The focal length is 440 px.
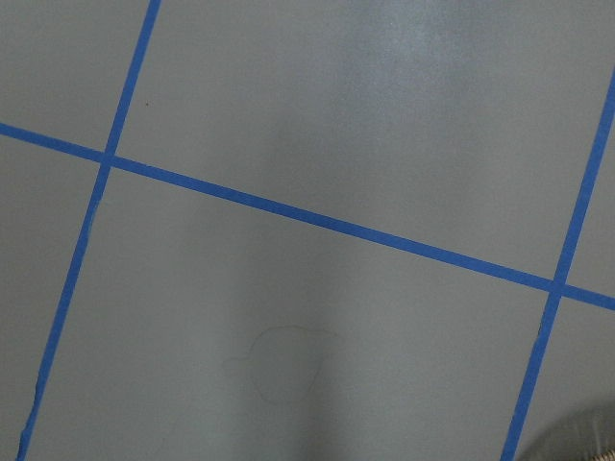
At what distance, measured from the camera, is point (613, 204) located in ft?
1.19

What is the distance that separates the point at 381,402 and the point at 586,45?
343 millimetres

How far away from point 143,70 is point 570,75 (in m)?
0.36

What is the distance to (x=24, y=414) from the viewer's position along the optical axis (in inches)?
15.70

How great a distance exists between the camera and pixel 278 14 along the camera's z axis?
386 mm

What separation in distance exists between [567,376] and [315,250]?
231 millimetres

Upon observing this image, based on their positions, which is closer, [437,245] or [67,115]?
[437,245]

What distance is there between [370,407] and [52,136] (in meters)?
0.37

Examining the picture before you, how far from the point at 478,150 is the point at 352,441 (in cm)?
26.8

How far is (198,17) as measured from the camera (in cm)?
39.2

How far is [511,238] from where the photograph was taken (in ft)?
1.21

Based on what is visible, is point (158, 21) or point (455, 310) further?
point (158, 21)

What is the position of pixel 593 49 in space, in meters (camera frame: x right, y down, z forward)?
(0.236, -0.149, 0.365)

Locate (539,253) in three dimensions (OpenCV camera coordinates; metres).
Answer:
(0.191, 0.020, 0.366)

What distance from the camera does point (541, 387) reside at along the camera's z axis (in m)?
0.36

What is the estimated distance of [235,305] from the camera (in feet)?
1.26

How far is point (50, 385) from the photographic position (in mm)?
397

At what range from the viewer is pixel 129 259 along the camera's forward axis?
1.292 ft

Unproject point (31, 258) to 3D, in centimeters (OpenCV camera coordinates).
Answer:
(-25.1, 2.7, 40.1)

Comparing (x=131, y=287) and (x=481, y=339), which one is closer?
(x=481, y=339)

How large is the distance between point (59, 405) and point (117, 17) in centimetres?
35.3
